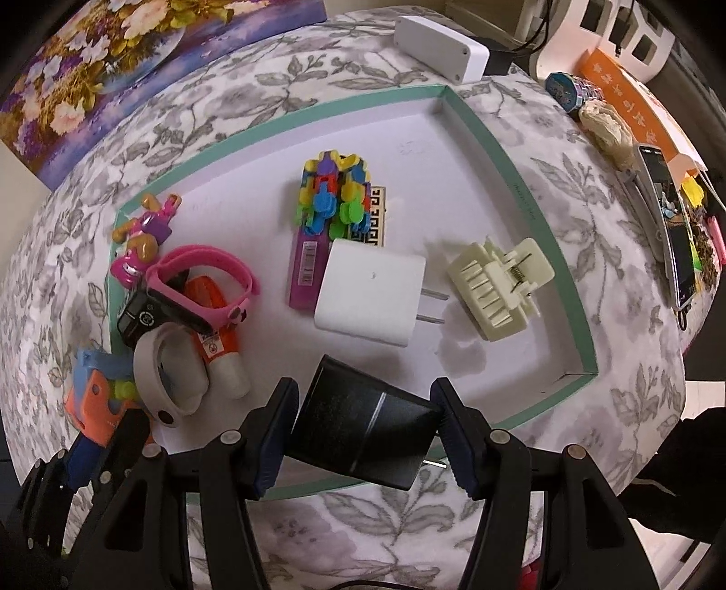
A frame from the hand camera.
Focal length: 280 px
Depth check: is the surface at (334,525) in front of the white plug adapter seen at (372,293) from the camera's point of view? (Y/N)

N

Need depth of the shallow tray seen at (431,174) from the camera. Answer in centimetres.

Its depth is about 17.2 cm.

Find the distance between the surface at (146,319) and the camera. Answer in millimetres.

It's roughly 139 mm from the lens.

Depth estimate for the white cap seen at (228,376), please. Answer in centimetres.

Looks like 14.1 cm.

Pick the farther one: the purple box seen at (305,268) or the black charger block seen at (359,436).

The purple box.

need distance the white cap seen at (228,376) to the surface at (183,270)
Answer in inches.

2.8 in

